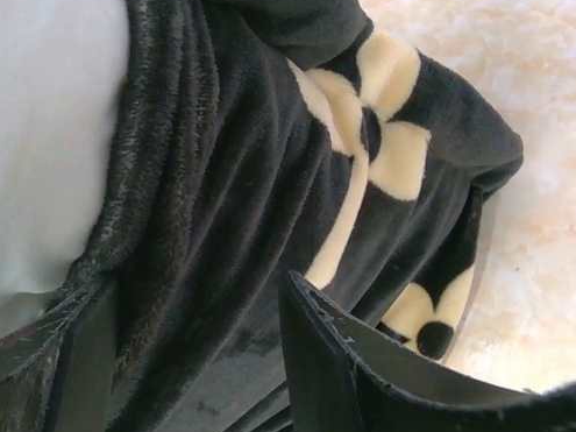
In the actual world, pixel 561,264 is how far from pixel 561,90, in centimeters? Tell me briefly. -> Just about 13.2 centimetres.
Pixel 566,218 or pixel 112,23, farther from camera? Answer in a sentence. -> The more distant is pixel 566,218.
Checking: how far is pixel 561,90 from my camera right now, in centimeters? Tell me briefly. -> Roughly 41.2 centimetres from the viewpoint.
Quick one: depth of pixel 353,78, in centimeters? Tell me briefly. -> Maybe 26.2 centimetres.
Given 20 centimetres, is pixel 491,314 nearer the camera than that? Return a boolean. -> False
How far does pixel 491,314 sit from pixel 566,218, in centimeters? Answer in a sentence. -> That's roughly 8.9 centimetres.
